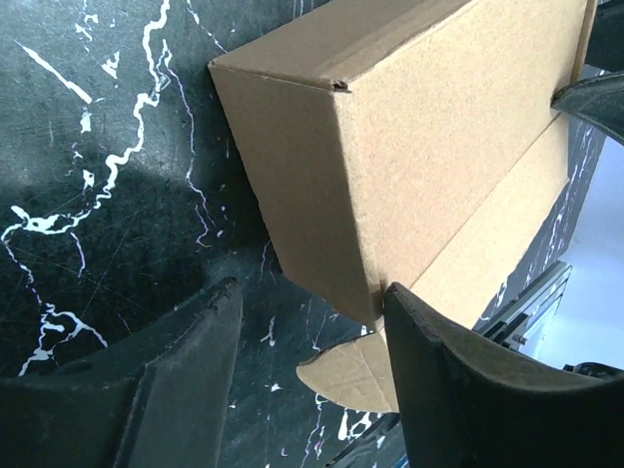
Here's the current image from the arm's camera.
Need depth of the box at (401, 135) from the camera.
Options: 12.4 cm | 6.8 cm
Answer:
12.4 cm
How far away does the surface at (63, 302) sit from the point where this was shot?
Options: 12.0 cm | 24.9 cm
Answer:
12.0 cm
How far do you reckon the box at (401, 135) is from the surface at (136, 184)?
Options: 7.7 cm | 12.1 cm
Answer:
7.7 cm
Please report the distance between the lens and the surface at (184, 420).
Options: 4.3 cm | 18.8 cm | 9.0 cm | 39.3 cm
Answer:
9.0 cm
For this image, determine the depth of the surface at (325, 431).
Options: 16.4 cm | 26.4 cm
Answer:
26.4 cm
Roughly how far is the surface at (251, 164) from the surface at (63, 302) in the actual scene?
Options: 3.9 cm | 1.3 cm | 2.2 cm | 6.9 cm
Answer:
6.9 cm
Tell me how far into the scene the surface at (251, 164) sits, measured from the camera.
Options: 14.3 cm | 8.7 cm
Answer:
14.3 cm
